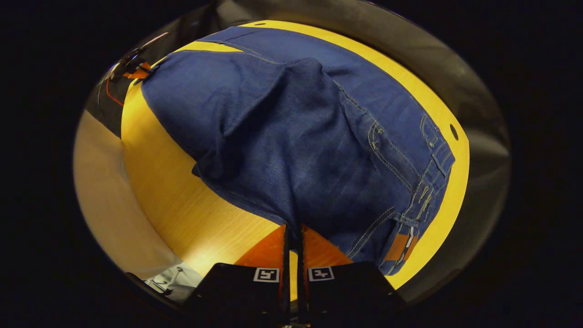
How far are the jeans at (295, 136) and the spot at pixel (231, 110) from each other? Use a full sentence.
Answer:
Measured in 3D, the distance from the jeans at (295, 136) to the spot at pixel (231, 110) is 93 mm.
How far away from the viewer does the jeans at (295, 136) sit? Use a full sentence.
Answer:
The jeans at (295, 136) lie at roughly 166 mm from the camera.
How far into the scene is the spot at pixel (402, 130), counting from the camera? Use a full sentence.
Answer:
The estimated depth of the spot at pixel (402, 130) from the camera is 179 mm.
Determine the distance from the spot at pixel (290, 150) to the spot at pixel (396, 178). Use a full sentence.
Answer:
Between the spot at pixel (290, 150) and the spot at pixel (396, 178), the distance is 151 mm.
